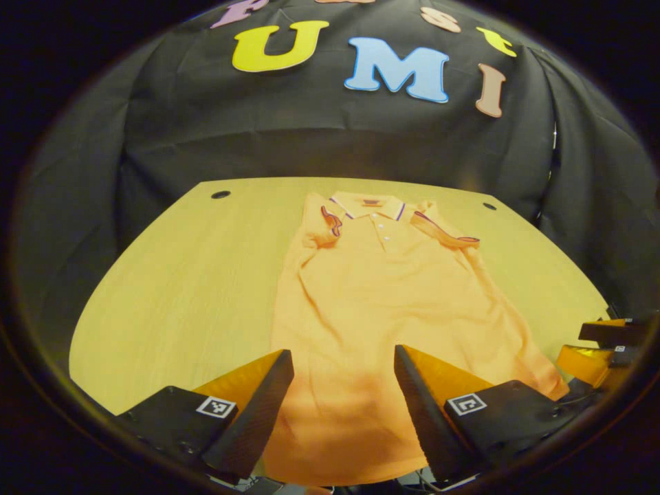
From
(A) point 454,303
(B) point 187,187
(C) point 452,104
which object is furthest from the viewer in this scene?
(B) point 187,187

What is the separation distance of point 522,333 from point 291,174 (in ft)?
2.710

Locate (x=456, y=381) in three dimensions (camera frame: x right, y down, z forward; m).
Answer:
(0.064, 0.078, 0.079)

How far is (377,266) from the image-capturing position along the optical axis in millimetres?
331

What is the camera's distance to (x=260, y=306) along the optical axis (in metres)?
0.258

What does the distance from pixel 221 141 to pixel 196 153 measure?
11.6 cm

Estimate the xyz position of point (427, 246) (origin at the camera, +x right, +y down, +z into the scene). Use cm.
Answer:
(18.1, -0.3, 37.9)

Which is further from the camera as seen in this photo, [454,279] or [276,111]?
[276,111]

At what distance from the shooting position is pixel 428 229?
1.354ft

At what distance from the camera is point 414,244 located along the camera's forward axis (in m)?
0.386

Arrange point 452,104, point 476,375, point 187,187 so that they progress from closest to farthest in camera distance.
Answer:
point 476,375, point 452,104, point 187,187

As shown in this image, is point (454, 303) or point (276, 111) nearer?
point (454, 303)

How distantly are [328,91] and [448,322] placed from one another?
0.795 meters

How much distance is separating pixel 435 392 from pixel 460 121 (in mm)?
883

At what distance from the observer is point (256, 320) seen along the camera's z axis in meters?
0.240

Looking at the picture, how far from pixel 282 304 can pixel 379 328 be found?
123 millimetres

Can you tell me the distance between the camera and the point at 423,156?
70.0 centimetres

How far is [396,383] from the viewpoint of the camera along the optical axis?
0.176 m

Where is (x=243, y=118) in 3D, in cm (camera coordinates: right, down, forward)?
(-31.1, -51.7, 60.8)

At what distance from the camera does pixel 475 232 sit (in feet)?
1.471

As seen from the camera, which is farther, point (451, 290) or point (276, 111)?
point (276, 111)

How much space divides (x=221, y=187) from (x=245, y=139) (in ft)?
0.730

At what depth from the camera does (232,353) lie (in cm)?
19.8
